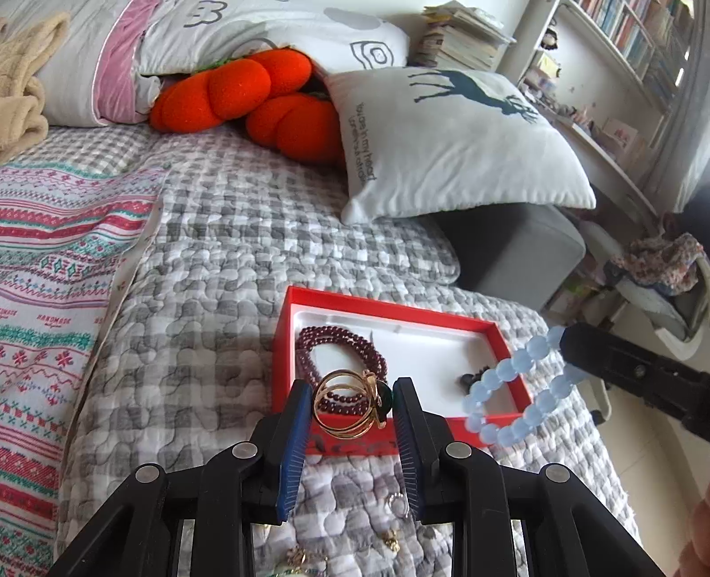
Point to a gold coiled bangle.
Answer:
(350, 406)

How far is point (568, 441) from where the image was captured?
0.273 m

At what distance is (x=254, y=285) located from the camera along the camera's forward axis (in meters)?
0.281

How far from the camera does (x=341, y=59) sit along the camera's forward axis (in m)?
0.586

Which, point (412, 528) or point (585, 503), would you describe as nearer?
point (585, 503)

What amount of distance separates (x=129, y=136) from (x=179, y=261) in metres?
0.504

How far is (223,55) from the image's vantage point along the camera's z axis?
0.519 m

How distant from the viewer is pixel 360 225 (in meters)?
0.461

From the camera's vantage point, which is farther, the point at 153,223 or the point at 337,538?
the point at 153,223

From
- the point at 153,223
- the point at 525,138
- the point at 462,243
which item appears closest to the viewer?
the point at 153,223

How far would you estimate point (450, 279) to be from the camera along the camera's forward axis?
463 mm

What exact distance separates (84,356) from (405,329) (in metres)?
0.263

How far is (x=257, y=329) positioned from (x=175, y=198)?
0.235m

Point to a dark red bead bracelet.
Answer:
(328, 337)

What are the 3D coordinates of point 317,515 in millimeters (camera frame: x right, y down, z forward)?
(-23, 127, 162)

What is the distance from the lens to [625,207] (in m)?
0.967

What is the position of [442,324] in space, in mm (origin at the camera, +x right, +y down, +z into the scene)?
(69, 20, 257)

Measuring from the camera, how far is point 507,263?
44.4cm

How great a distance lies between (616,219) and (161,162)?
162.0 cm
